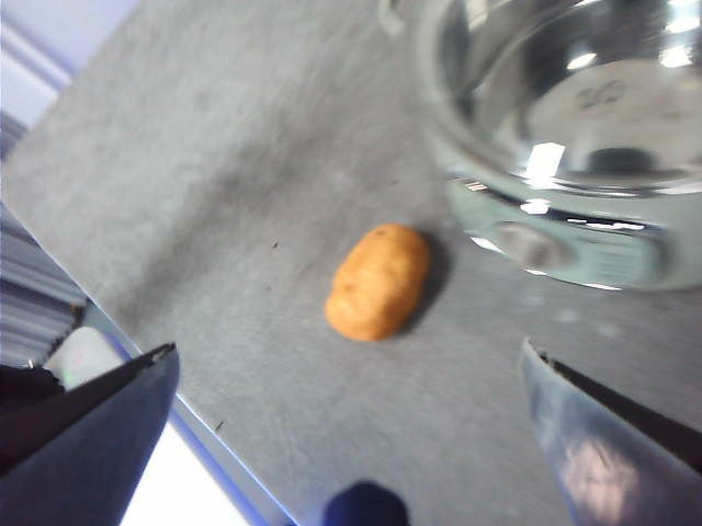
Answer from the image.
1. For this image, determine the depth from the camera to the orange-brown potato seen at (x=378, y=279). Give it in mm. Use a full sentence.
The orange-brown potato seen at (x=378, y=279) has a depth from the camera of 339mm.
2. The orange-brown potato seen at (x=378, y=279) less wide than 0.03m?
No
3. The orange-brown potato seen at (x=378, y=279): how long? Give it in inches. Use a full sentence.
The physical length of the orange-brown potato seen at (x=378, y=279) comes to roughly 3.6in.
